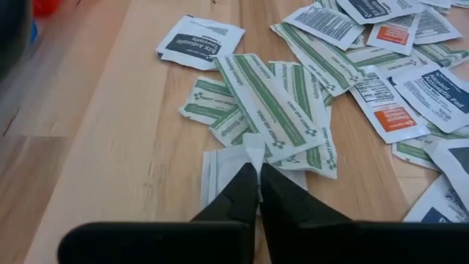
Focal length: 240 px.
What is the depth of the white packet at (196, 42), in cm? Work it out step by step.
Real size ≈ 5.4 cm
Edges: (167, 34), (233, 52)
Size in pixels = sqrt((233 - 167)^2 + (52 - 34)^2) = 68 px
Distance = focal length * real size / size in pixels = 240 * 5.4 / 68 = 19.1 cm
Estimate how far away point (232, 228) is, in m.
0.035
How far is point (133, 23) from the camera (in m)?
0.190
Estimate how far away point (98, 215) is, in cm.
10.8
